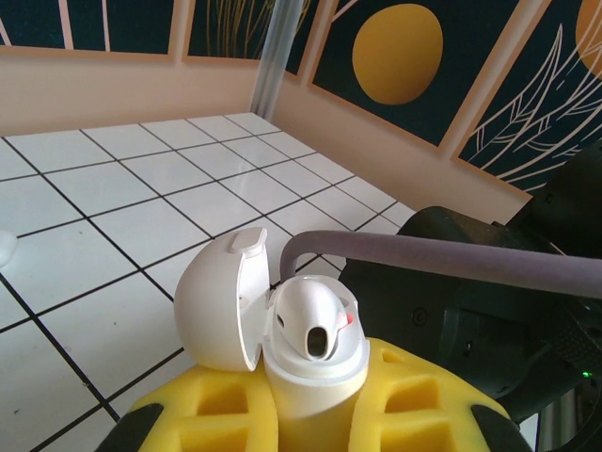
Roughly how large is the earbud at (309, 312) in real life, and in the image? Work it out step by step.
Real size ≈ 1.3 cm
Endpoints: (292, 347), (325, 284)
Apparent size = √((325 − 292)² + (347 − 284)²) = 71 px
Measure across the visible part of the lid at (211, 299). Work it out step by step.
Real size ≈ 1.9 cm
Endpoints: (174, 299), (268, 299)
Apparent size = 268 − 174 = 94 px
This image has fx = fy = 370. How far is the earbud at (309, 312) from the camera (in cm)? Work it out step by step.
Distance from the camera = focal length × real size / apparent size = 370 × 1.3 / 71 = 6.8 cm
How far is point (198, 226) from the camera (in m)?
0.466
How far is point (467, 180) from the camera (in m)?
0.704
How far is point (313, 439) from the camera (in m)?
0.068
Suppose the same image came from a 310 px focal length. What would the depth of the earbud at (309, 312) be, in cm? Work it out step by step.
Distance from the camera = focal length × real size / apparent size = 310 × 1.3 / 71 = 5.7 cm
